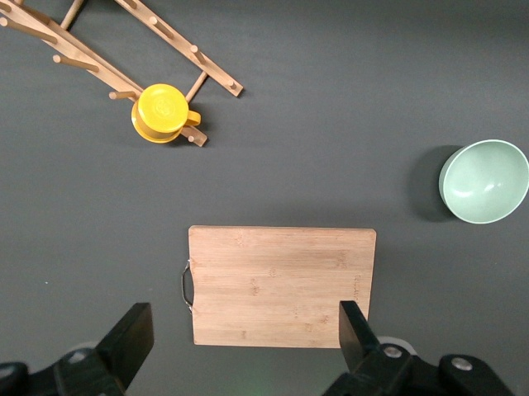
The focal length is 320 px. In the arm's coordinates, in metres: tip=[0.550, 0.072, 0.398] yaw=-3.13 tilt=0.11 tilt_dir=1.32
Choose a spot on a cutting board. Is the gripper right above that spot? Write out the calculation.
Cutting board: pixel (270, 285)
Going straight down, the gripper lands at: (267, 191)
Offset right in the image ≈ 0.001 m
Offset up in the image ≈ -0.173 m
Image right, in the arm's axes = (cos(yaw), sin(yaw)) = (cos(-3.13), sin(-3.13)) = (-1.000, -0.012)
Image up, in the arm's axes = (-sin(yaw), cos(yaw)) = (0.012, -1.000)
Move = offset right × image right + offset up × image up = 0.001 × (-1.000, -0.012) + (-0.173) × (0.012, -1.000) = (-0.003, 0.173) m
New position = tip + move = (0.550, 0.072) + (-0.003, 0.173) = (0.547, 0.245) m
Distance to move = √((-0.003)² + 0.173²) = 0.173 m
Lined up (within 0.02 m)? 0.173 ≥ 0.02, so no
